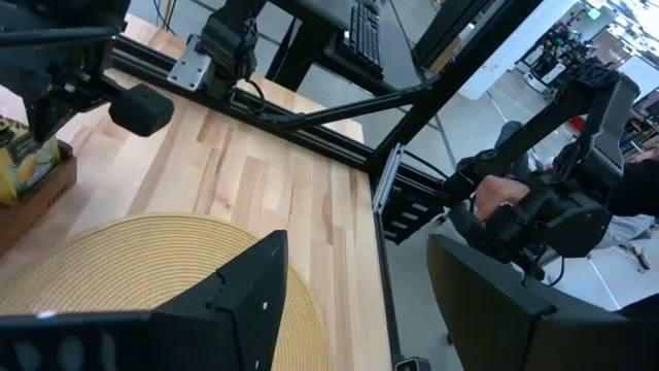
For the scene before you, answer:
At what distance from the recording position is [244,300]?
65mm

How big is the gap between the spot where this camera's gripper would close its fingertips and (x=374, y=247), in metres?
0.526

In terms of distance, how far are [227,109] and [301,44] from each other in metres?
0.398

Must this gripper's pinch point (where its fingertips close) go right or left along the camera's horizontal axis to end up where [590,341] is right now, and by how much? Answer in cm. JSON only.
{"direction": "right", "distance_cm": 2.8}

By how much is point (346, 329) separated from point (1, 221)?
0.417m

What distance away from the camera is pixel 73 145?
44.2cm

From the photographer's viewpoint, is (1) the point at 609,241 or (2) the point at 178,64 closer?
(2) the point at 178,64

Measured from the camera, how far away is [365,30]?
1033 millimetres

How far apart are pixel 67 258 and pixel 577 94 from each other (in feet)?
2.371

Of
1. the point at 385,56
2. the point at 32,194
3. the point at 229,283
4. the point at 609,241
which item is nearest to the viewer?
the point at 229,283

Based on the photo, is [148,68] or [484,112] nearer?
[148,68]

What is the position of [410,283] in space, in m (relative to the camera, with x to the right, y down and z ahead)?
(0.432, 0.528, 1.850)

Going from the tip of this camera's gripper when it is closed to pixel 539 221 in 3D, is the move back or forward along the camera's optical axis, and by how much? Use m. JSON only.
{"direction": "forward", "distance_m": 0.282}

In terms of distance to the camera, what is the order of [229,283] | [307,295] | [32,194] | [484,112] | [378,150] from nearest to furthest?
[229,283] < [32,194] < [307,295] < [378,150] < [484,112]

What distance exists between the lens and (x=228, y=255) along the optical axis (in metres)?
0.462

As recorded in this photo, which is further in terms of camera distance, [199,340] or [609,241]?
[609,241]

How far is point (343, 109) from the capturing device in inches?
24.99

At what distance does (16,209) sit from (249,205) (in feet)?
0.897

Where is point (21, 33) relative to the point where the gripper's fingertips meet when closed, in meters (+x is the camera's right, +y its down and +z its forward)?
(-0.221, -0.124, 0.115)

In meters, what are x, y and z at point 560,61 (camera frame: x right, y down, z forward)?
(3.349, -1.868, 4.847)

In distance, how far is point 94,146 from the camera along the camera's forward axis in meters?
0.457

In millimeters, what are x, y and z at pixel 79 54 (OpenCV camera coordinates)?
(-210, -112, 275)

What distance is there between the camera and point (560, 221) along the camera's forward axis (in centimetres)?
37.2

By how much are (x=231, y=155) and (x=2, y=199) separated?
0.305 metres

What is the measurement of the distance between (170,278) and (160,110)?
0.204 m

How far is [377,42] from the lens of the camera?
1041mm

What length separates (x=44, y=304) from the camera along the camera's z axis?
1.079 ft
